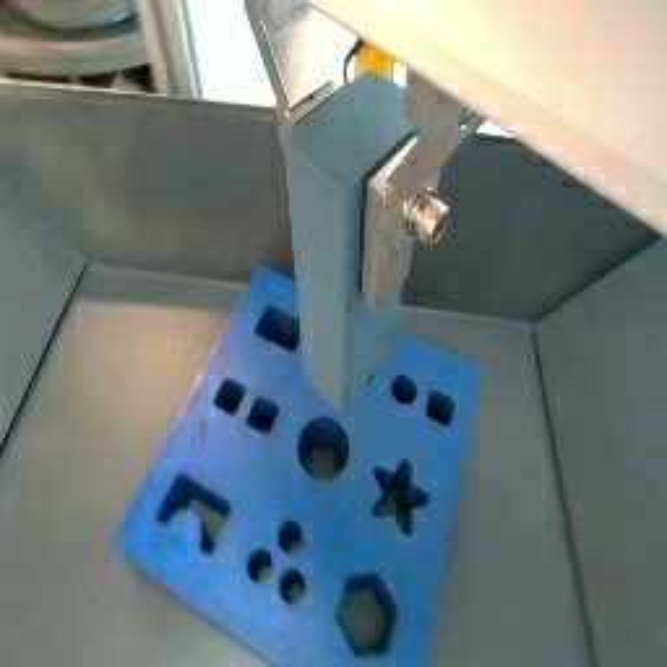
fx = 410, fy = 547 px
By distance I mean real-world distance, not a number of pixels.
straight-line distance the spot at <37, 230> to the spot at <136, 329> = 13 centimetres
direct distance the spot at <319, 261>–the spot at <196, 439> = 24 centimetres
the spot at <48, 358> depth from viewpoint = 42 centimetres
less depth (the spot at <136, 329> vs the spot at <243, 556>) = the spot at <243, 556>
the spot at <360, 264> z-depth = 14 centimetres
